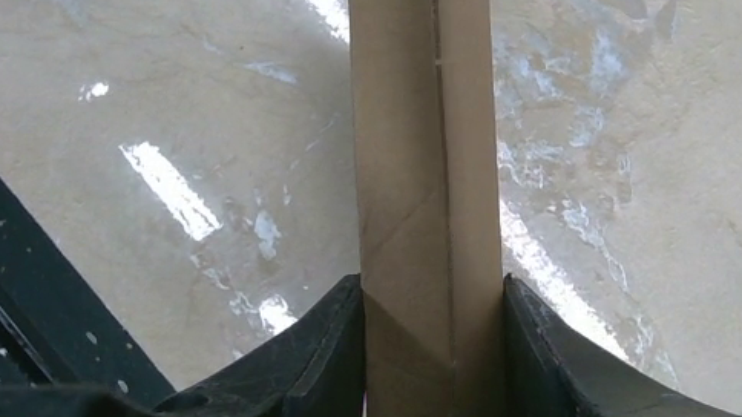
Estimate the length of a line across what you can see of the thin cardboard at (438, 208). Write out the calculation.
True size ≈ 3.1 cm
Opposite edges: (361, 212), (497, 205)
Size in pixels = √((497 - 361)² + (212 - 205)²) = 136 px
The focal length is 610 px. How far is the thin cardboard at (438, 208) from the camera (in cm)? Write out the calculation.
Depth = focal length · true size / size in pixels = 610 · 3.1 / 136 = 13.9 cm
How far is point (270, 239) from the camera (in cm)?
26.2
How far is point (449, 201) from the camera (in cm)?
13.2
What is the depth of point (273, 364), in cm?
8.9
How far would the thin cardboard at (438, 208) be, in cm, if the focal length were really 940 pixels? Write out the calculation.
Depth = focal length · true size / size in pixels = 940 · 3.1 / 136 = 21.4 cm
